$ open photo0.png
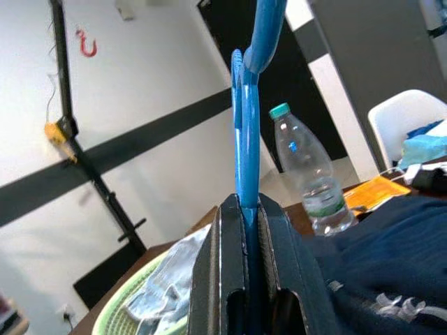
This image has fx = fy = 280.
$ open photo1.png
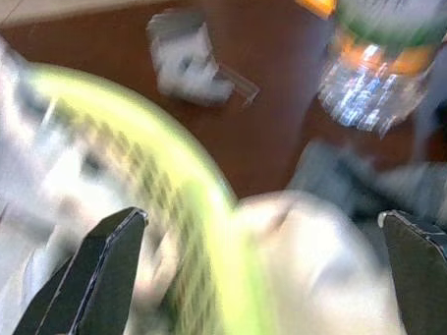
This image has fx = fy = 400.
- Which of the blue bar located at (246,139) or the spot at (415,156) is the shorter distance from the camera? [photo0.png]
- The blue bar located at (246,139)
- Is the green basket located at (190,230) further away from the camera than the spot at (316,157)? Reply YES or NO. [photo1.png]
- NO
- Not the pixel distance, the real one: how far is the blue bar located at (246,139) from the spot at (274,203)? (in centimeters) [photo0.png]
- 2.3 centimetres
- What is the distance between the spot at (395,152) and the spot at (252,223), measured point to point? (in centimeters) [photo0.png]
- 117.1 centimetres
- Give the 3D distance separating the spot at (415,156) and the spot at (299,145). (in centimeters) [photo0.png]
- 71.5 centimetres
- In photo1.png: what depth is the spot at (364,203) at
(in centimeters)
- 21.5 centimetres
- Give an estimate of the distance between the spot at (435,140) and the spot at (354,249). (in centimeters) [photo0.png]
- 90.3 centimetres
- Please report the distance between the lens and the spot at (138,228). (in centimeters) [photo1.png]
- 10.4 centimetres
